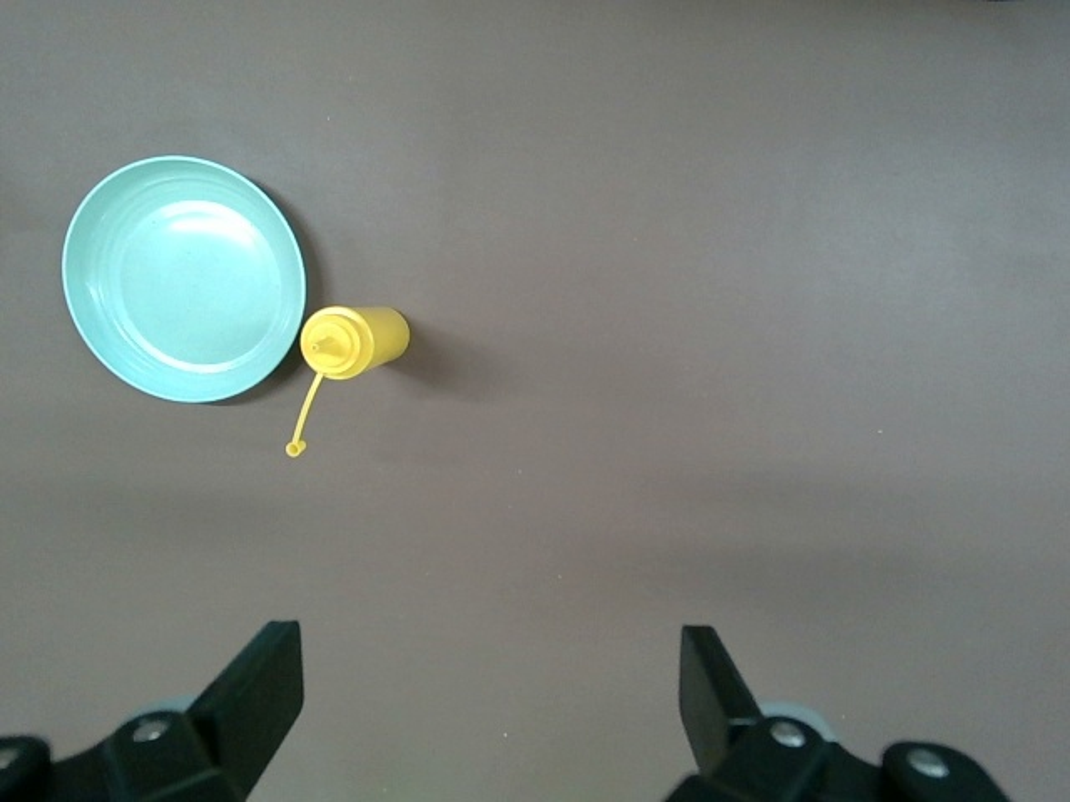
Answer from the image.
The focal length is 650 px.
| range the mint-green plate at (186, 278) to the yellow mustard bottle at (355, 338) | 23.0 cm. |
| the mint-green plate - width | 20.0 cm. |
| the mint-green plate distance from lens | 54.3 cm. |
